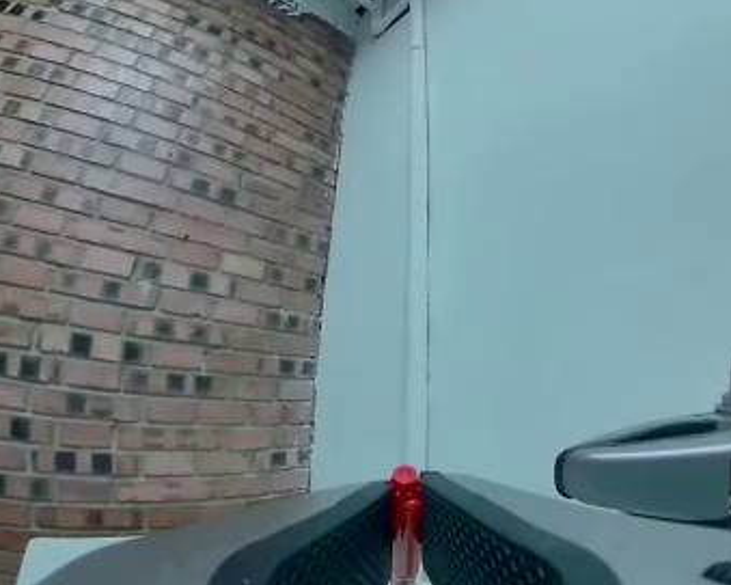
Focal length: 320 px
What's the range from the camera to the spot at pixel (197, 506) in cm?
62.1 cm

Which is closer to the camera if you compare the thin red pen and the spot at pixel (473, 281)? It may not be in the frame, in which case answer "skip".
The thin red pen

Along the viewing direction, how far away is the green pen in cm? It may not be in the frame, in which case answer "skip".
skip

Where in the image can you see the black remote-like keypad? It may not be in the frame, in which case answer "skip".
skip

